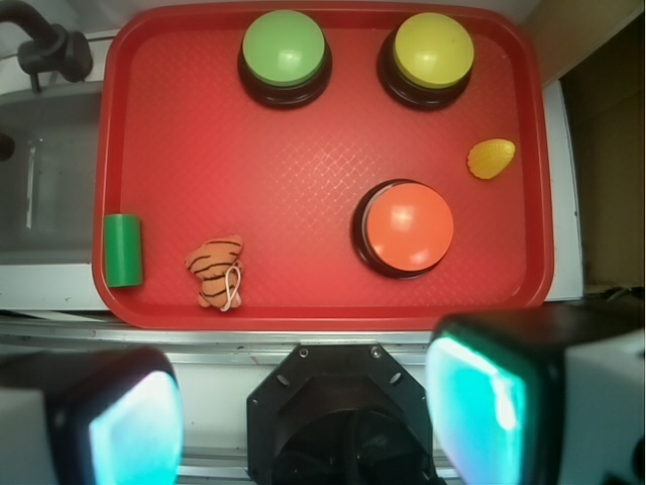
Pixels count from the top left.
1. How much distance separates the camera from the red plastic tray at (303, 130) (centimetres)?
Roughly 31 centimetres.
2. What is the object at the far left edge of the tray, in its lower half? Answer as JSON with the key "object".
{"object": "green cylinder"}
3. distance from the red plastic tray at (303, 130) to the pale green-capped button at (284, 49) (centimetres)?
Roughly 7 centimetres.
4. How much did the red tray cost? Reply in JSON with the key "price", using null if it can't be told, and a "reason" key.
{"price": null, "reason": "The photo doesn't show what the tray cost."}
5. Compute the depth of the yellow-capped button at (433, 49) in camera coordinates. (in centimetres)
Roughly 27 centimetres.
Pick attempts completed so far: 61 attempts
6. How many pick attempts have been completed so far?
61 attempts
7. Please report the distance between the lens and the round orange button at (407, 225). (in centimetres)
Roughly 26 centimetres.
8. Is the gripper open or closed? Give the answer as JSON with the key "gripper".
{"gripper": "open"}
